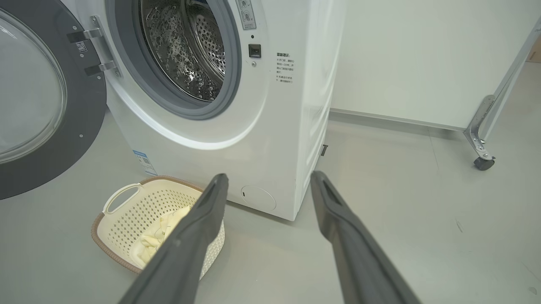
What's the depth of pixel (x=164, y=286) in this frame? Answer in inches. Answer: It's 2.2 inches away.
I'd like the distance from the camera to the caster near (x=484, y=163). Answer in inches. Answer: The caster near (x=484, y=163) sits about 29.5 inches away.
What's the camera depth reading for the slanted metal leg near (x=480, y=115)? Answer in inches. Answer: Maybe 32.2 inches.
